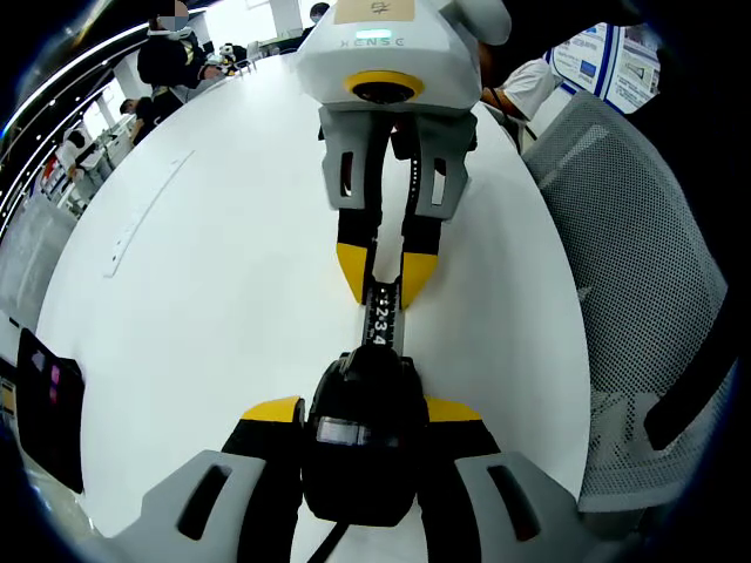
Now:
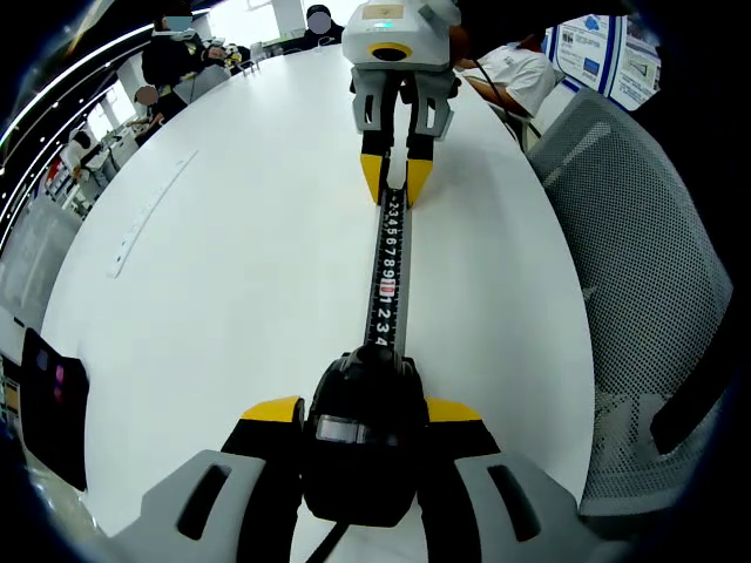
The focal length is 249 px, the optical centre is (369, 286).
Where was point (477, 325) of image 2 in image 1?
[473, 325]
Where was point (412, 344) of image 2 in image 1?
[410, 343]
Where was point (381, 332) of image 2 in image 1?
[380, 330]
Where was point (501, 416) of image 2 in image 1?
[499, 416]
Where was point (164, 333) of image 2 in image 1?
[162, 334]
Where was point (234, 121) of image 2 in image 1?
[230, 121]
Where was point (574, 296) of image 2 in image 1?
[569, 296]
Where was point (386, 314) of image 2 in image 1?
[384, 313]
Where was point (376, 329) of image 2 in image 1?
[374, 327]
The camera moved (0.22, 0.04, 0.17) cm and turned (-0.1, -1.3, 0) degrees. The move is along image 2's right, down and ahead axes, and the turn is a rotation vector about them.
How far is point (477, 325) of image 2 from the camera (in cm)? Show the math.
In image 1: (473, 325)
Lens distortion: too large to triangulate
Estimated depth ≈ 17.7 cm
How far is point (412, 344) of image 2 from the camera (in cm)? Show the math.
In image 1: (410, 343)
Lens distortion: small
Without the rotation = (410, 343) rotated by (0.1, 1.3, 0) degrees = (416, 343)
Parallax in x = 416 - 412 = 4 px, too small to triangulate
Estimated depth ≈ 17.5 cm
